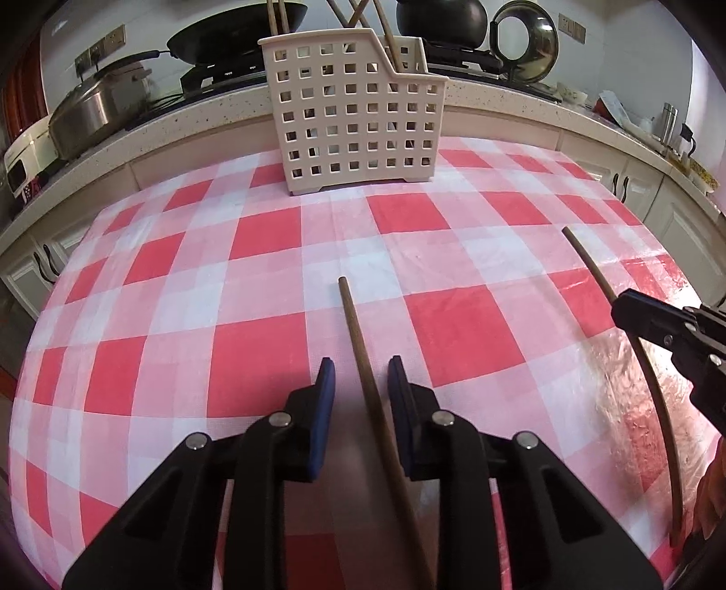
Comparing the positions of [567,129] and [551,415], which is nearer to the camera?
[551,415]

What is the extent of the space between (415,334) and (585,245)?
197 millimetres

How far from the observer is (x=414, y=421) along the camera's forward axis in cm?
7.9

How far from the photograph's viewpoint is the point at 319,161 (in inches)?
8.62

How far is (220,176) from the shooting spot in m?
0.29

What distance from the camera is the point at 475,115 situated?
320mm

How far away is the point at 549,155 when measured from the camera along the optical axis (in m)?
0.35

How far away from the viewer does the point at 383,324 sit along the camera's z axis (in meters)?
0.15

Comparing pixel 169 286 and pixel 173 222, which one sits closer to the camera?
pixel 169 286

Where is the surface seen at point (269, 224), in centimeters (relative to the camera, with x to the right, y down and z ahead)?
(-7.5, -6.0, 21.3)

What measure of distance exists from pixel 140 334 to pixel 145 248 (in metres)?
0.11

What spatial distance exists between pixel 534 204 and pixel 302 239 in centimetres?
22.6

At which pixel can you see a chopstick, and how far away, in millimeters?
(364,358), 135 millimeters

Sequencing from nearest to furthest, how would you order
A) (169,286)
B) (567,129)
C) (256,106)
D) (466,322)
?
(466,322) < (169,286) < (256,106) < (567,129)

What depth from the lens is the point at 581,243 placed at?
0.646ft

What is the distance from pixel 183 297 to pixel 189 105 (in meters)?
0.31

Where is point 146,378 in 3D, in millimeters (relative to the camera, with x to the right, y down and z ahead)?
(-129, 48, 126)

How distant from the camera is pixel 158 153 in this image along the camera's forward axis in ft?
0.91
